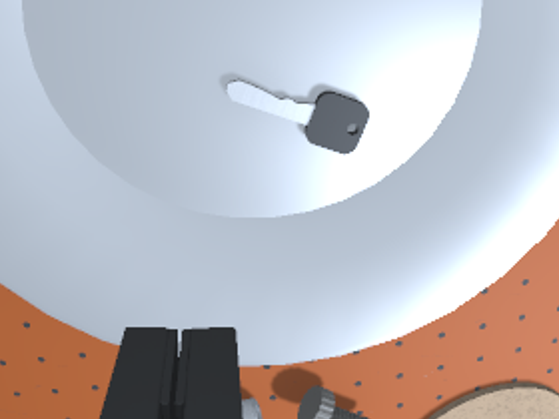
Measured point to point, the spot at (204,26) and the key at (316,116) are five centimetres apart.
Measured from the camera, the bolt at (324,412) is twenty-six centimetres away.
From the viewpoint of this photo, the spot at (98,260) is twenty-two centimetres away.
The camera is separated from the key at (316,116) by twenty-one centimetres.
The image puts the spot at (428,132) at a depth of twenty-two centimetres.
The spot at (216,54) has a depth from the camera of twenty centimetres.
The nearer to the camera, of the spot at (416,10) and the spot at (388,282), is the spot at (416,10).
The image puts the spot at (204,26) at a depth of nineteen centimetres.
